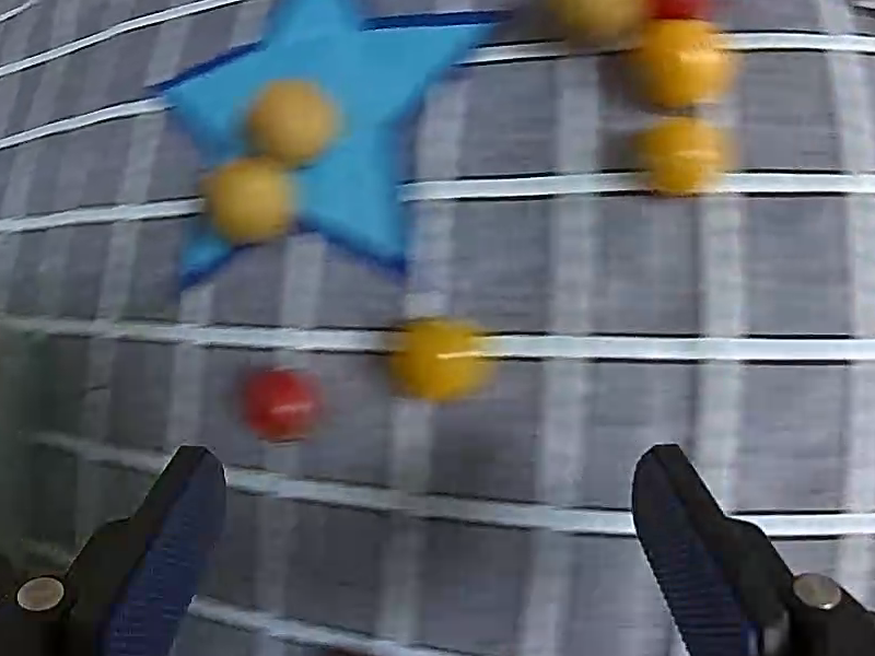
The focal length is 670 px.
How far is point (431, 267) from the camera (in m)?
0.18
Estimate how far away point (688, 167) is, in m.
0.15
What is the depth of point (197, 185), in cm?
21.7
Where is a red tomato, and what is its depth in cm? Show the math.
Pixel: (280, 403)
Edge pixels: (242, 404), (321, 404)
Size in pixels = 321 - 242 = 79 px
Physical size ≈ 2.1 cm
Distance = focal length * physical size / size in pixels = 670 * 2.1 / 79 = 17.8 cm
